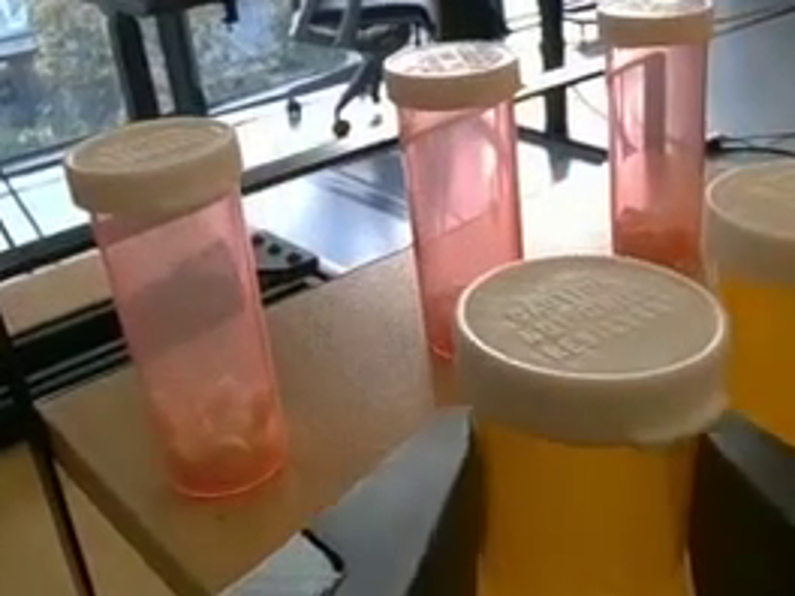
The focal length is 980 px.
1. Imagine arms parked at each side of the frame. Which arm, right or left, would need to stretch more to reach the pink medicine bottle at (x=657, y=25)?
Left
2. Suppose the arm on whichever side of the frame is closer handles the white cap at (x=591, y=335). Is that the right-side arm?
Yes
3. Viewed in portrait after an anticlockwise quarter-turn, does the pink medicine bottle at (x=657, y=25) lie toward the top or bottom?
Top
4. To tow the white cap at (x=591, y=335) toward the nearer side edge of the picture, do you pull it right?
Yes
